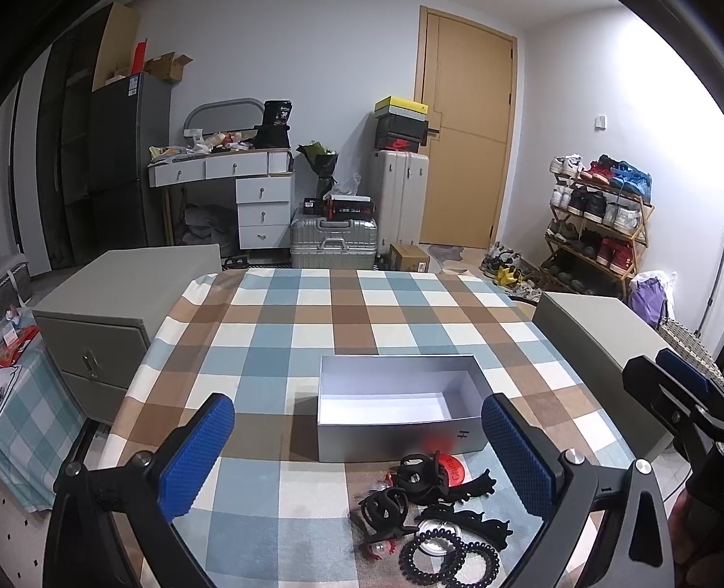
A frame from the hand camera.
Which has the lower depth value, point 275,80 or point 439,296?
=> Point 439,296.
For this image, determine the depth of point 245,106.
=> 1.62 metres.
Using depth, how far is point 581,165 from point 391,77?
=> 1.44 metres.
